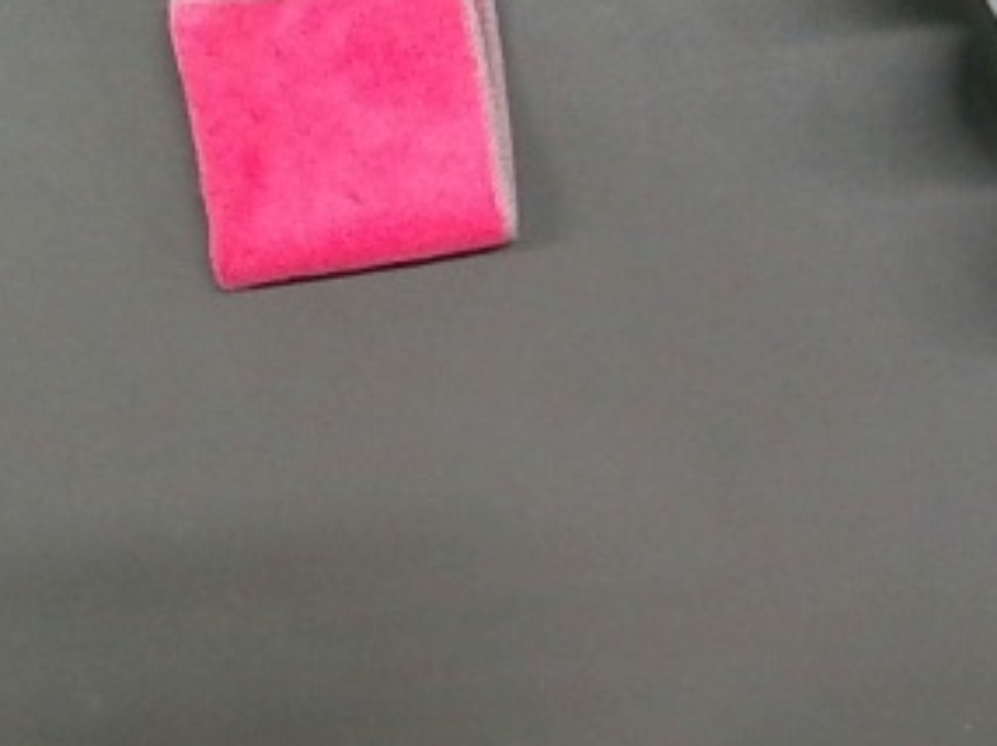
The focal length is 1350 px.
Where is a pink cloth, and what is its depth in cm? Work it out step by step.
Position in the image: (339, 67)
Edges: (198, 133), (501, 85)
Apparent size = sqrt((501 - 198)**2 + (133 - 85)**2) = 307 px
True size ~ 12.0 cm
Distance from the camera = focal length * true size / apparent size = 1350 * 12.0 / 307 = 52.8 cm
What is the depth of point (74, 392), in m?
0.567
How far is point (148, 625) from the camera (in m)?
0.588
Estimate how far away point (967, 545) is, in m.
0.574
